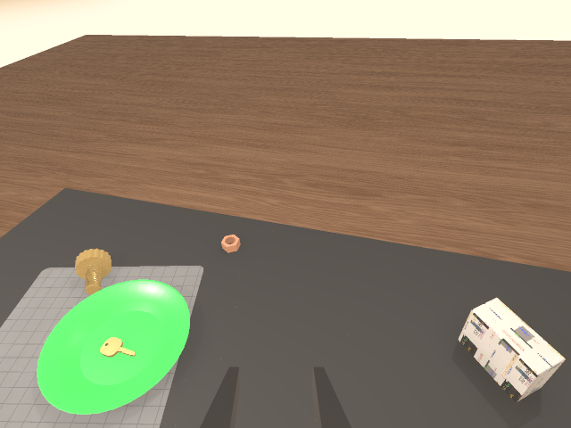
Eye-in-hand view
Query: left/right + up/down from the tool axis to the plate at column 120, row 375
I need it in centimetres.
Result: Left 18.7 centimeters; down 22.9 centimeters
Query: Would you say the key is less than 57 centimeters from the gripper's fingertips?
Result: Yes
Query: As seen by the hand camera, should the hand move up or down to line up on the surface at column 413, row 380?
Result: Down
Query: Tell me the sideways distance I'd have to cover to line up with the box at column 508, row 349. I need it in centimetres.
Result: Right 23.1 centimeters
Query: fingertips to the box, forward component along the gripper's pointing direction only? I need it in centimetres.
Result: About 21.0 centimeters
